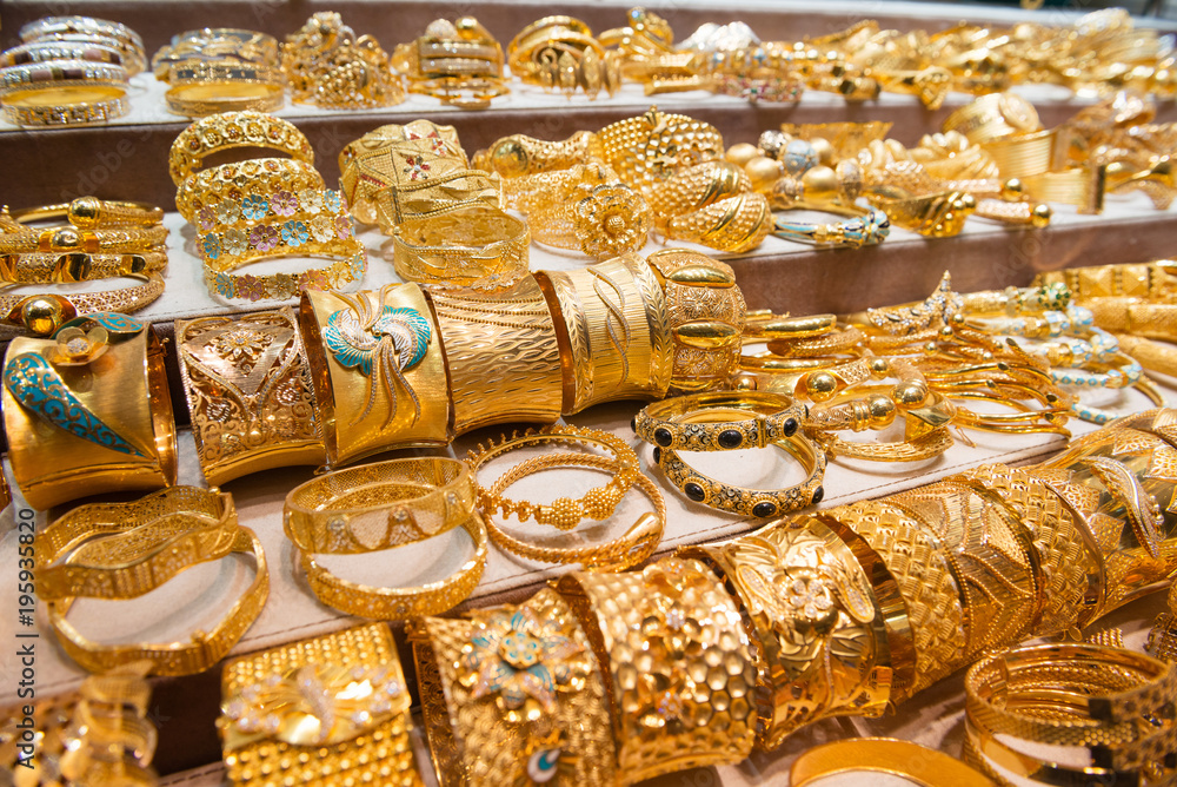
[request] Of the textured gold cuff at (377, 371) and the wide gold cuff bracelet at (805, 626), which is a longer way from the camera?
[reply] the textured gold cuff
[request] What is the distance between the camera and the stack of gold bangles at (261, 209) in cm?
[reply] about 36.2 cm
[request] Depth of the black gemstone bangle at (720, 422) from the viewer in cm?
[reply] about 34.1 cm
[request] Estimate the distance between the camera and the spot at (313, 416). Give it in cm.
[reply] about 31.3 cm
